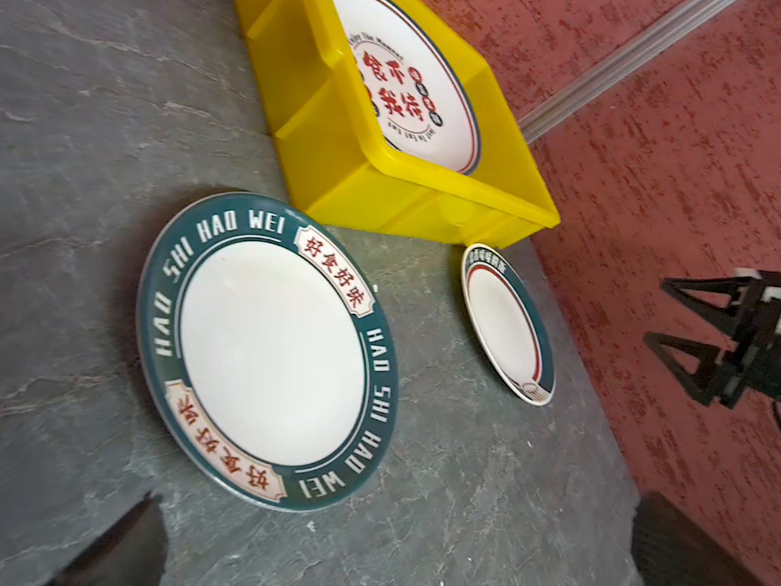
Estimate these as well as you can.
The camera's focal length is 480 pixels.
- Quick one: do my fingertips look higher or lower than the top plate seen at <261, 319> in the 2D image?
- Lower.
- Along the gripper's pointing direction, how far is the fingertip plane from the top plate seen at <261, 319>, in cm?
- Roughly 18.1 cm.
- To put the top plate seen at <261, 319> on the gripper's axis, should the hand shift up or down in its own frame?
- Down.
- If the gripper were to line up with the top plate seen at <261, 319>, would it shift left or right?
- Left.
